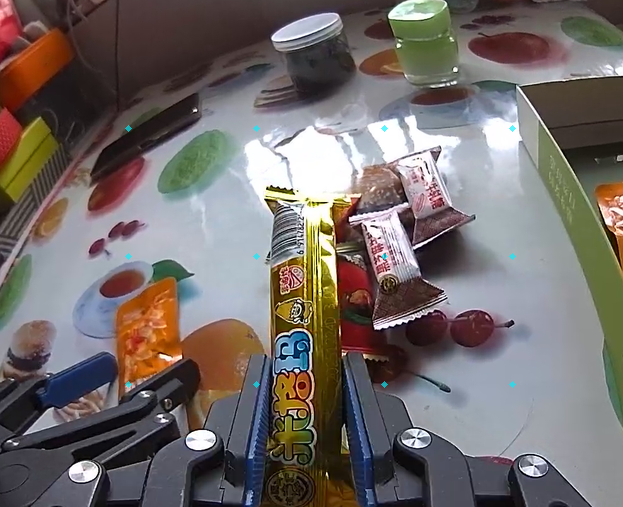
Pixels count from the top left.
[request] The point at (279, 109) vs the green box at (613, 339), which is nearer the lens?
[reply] the green box at (613, 339)
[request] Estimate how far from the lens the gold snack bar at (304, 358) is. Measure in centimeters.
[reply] approx. 10.8 cm
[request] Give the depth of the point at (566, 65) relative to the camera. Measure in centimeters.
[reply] approx. 25.3 cm
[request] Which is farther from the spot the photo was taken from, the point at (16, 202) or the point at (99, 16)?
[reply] the point at (99, 16)
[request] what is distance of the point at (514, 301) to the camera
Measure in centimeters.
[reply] approx. 15.7 cm
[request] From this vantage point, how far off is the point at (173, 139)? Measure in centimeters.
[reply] approx. 40.1 cm
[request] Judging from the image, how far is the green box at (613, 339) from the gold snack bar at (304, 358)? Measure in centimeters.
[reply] approx. 12.4 cm
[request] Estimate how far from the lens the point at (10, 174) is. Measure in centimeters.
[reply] approx. 43.8 cm
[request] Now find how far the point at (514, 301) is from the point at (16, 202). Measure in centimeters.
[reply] approx. 61.1 cm
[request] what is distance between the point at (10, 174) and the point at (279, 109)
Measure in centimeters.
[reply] approx. 42.2 cm
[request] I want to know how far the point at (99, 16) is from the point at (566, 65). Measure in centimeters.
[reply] approx. 71.2 cm
